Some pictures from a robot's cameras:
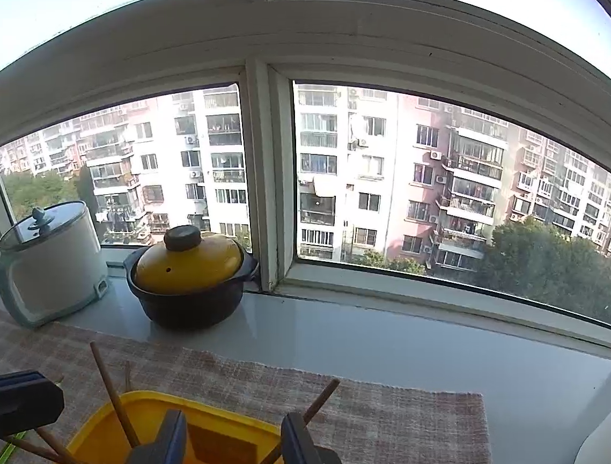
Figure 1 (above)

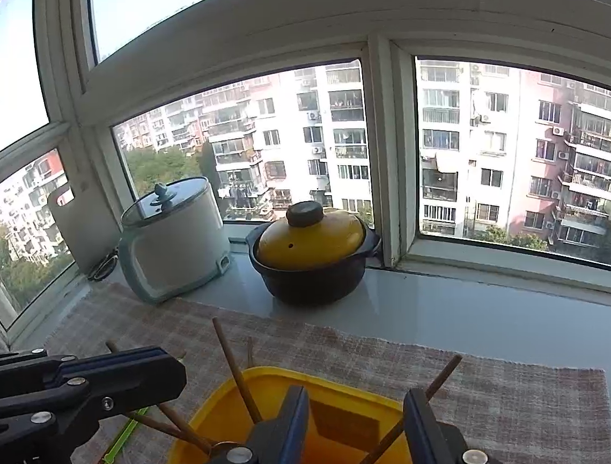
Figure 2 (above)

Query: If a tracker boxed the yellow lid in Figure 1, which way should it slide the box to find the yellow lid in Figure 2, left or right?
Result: right
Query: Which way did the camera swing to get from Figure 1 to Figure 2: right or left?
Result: left
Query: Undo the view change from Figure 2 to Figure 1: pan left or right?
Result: left
